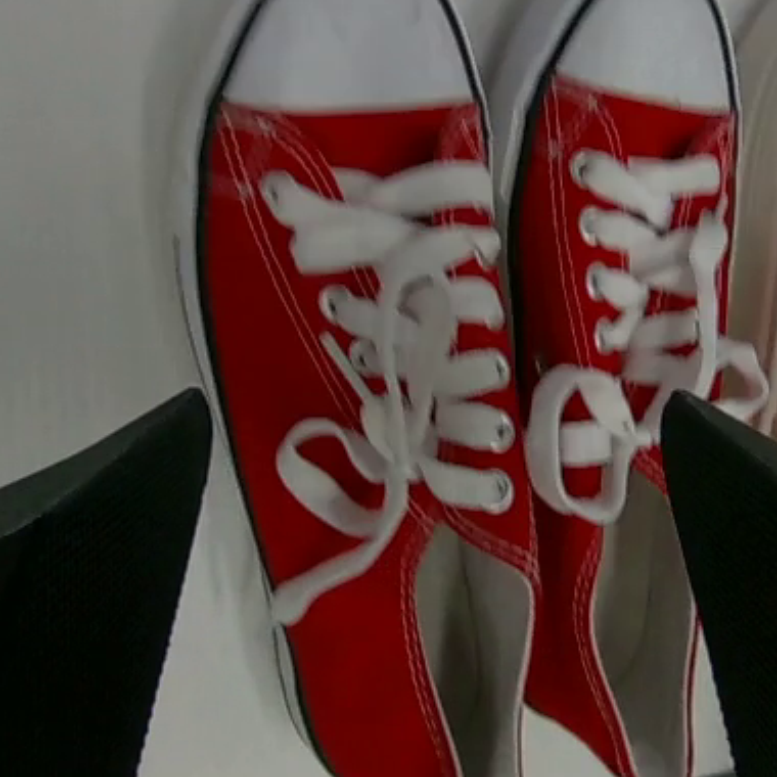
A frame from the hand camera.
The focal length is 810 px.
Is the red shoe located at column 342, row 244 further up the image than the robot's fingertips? yes
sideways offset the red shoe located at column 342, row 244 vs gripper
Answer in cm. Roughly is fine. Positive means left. 2
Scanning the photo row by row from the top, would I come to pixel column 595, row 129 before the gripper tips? yes
